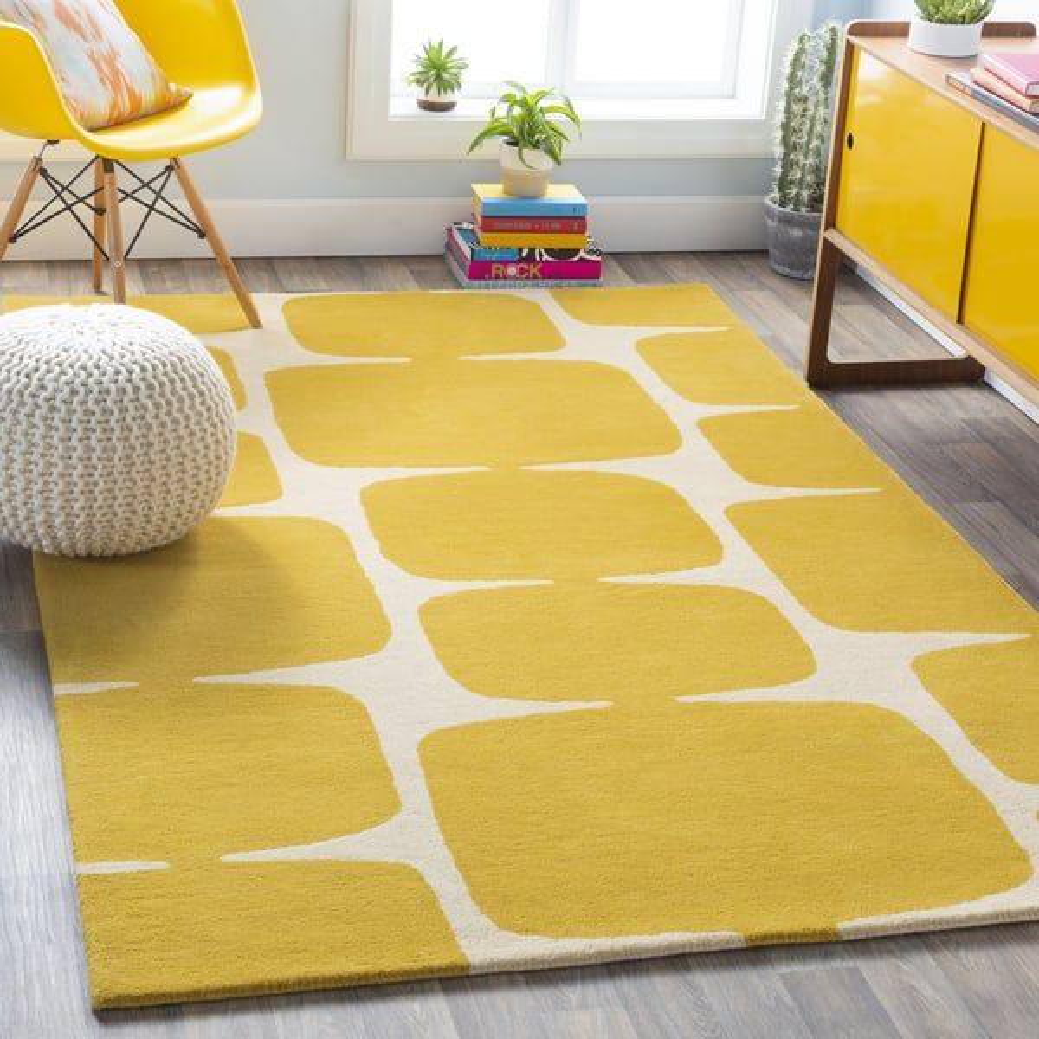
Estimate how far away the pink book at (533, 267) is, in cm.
439.5
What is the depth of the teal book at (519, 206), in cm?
440.2
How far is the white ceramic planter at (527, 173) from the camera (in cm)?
441.4
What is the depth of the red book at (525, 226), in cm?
439.5
